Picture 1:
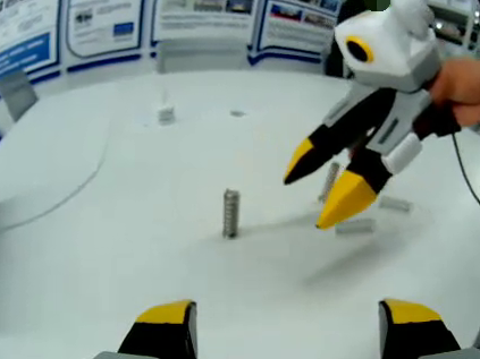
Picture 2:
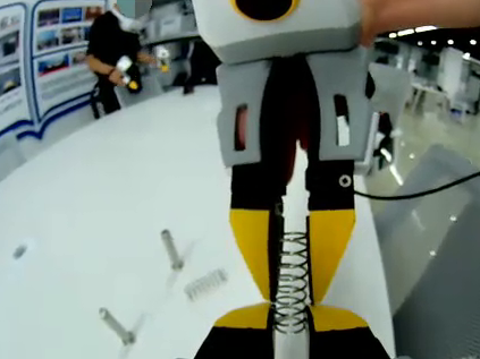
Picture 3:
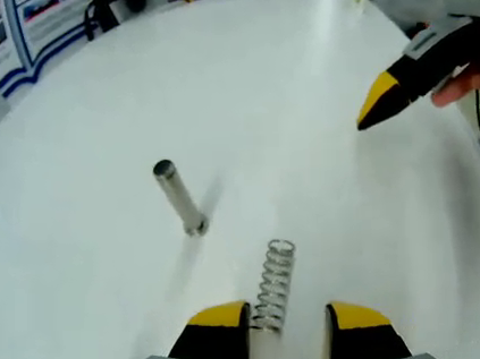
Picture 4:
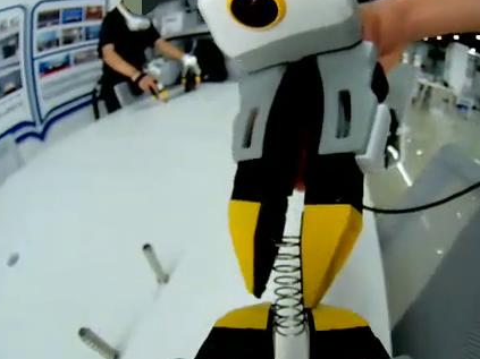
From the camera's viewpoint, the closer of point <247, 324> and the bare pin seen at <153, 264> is point <247, 324>.
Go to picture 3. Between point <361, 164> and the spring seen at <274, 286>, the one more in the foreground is the spring seen at <274, 286>.
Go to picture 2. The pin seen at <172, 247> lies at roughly 271 mm from the camera.
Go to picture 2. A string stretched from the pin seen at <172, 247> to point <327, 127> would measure 231 mm.
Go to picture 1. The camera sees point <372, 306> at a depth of 179 mm.
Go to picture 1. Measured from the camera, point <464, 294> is 167 mm away.
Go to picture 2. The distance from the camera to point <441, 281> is 187 mm.
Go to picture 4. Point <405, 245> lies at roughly 250 mm from the camera.
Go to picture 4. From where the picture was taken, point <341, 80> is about 102 mm away.
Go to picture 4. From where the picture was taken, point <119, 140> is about 743 mm away.
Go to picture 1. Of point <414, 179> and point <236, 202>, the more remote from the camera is point <414, 179>.
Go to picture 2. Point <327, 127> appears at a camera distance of 103 mm.
